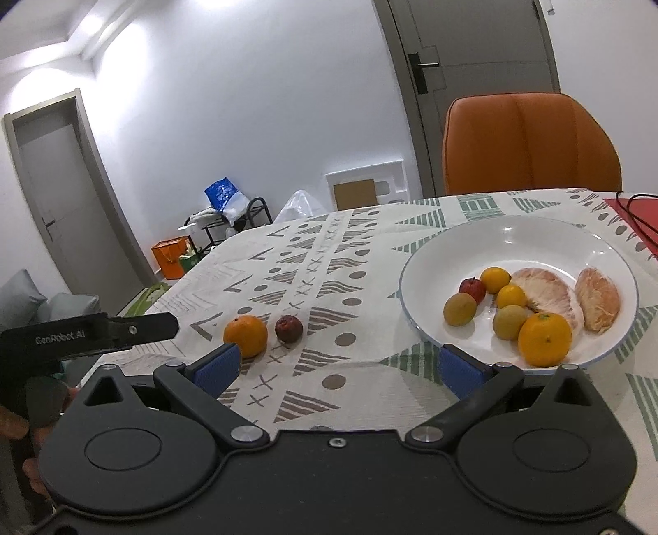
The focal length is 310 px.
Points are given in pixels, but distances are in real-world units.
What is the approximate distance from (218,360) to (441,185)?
170.2 cm

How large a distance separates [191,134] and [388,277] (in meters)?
2.083

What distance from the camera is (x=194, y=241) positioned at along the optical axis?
6.832 feet

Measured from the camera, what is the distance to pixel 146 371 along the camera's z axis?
0.955ft

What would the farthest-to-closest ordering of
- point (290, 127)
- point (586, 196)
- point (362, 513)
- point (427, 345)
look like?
point (290, 127), point (586, 196), point (427, 345), point (362, 513)

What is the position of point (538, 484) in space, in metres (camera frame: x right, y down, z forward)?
(0.035, 0.037, 0.035)

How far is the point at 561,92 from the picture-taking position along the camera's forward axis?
1080 mm

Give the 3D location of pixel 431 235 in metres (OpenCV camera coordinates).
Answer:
(0.117, -0.046, 0.372)

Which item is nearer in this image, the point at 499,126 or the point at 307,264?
the point at 307,264

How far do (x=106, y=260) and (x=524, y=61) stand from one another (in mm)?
3297

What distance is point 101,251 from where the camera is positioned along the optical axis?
2.065m

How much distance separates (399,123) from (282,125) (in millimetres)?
680

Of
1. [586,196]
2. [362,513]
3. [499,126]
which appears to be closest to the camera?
[362,513]

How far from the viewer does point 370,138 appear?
1.582 m

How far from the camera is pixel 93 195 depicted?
197.7cm

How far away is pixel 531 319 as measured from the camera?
17.5cm

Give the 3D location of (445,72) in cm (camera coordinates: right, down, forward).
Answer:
(54.7, -102.0, 126.0)

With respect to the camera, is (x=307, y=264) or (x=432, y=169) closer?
(x=307, y=264)

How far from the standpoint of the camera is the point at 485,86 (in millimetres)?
1235

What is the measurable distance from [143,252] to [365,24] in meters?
2.544

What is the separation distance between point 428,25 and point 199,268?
156.0 cm

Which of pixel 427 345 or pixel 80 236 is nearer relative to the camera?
pixel 427 345

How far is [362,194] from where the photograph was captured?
5.619 feet
